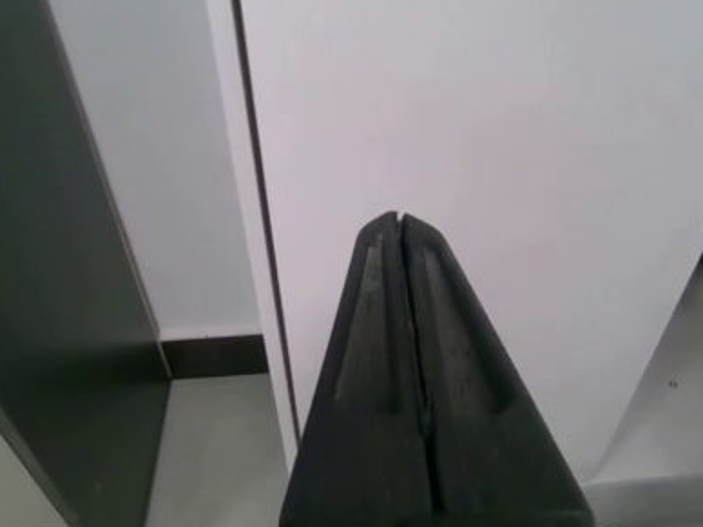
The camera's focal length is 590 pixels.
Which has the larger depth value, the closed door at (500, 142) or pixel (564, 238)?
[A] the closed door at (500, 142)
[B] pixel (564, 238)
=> [B]
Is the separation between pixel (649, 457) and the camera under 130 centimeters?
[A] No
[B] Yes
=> [B]
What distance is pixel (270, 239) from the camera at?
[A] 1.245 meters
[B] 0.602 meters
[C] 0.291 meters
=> [C]
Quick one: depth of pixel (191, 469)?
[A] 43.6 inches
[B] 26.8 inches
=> [B]
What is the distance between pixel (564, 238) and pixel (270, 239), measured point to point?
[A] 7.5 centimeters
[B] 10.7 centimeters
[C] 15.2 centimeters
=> [C]
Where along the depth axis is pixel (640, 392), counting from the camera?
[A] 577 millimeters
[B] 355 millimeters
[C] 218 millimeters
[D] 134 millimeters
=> [A]
